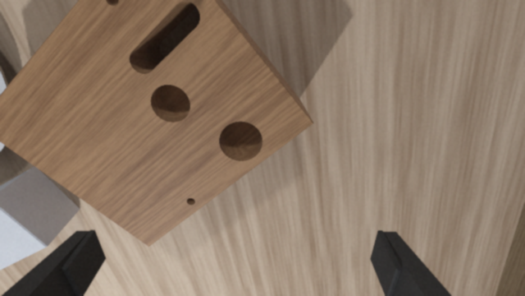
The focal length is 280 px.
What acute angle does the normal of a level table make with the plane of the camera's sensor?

64 deg

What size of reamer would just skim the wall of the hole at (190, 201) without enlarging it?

0.6 cm

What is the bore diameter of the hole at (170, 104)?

2.2 cm

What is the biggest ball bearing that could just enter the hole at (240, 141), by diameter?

2.6 cm

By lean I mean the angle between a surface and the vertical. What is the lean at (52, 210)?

0 deg

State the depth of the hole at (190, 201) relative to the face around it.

0.6 cm

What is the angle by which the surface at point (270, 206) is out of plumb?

90 deg

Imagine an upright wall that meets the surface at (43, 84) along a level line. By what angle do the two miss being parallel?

90 deg

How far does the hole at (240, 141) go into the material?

1.9 cm

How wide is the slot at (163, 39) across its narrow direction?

1.3 cm

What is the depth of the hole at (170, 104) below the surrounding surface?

1.7 cm

